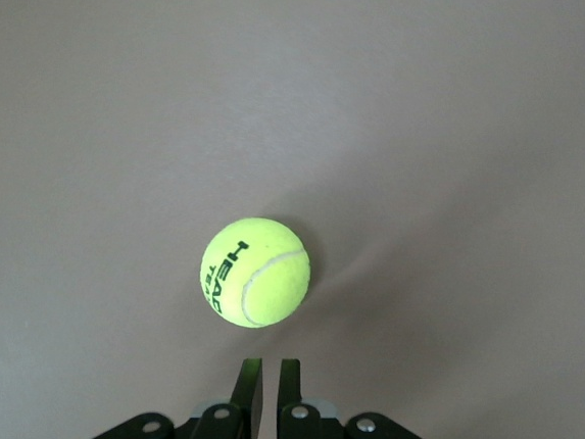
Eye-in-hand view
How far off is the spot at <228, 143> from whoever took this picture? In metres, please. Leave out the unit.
0.265

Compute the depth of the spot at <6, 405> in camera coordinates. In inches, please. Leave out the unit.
11.3

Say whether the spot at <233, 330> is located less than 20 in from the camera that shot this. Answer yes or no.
yes

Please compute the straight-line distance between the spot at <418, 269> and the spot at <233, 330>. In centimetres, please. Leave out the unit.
13.5

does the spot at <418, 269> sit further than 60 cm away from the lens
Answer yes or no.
no

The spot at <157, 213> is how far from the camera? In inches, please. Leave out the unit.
10.7

